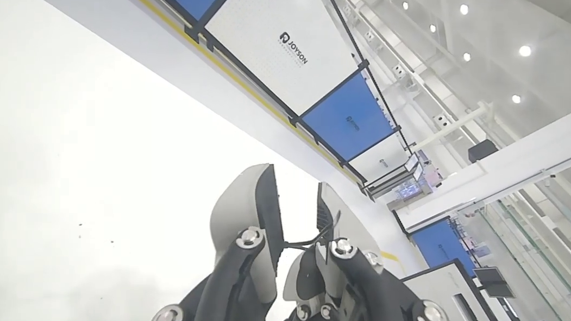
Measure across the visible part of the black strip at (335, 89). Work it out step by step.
Actual size ~ 87.5 cm
Endpoints: (302, 117), (367, 62)
Size in pixels = sqrt((367 - 302)**2 + (117 - 62)**2) = 85 px
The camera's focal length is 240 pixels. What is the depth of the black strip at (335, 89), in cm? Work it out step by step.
Depth = focal length * actual size / size in pixels = 240 * 87.5 / 85 = 247.1 cm
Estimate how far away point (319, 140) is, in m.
3.165
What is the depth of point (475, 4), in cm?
423.9
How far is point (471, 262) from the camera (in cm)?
387.1
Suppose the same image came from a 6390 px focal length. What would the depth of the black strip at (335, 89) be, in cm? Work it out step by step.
Depth = focal length * actual size / size in pixels = 6390 * 87.5 / 85 = 6577.9 cm
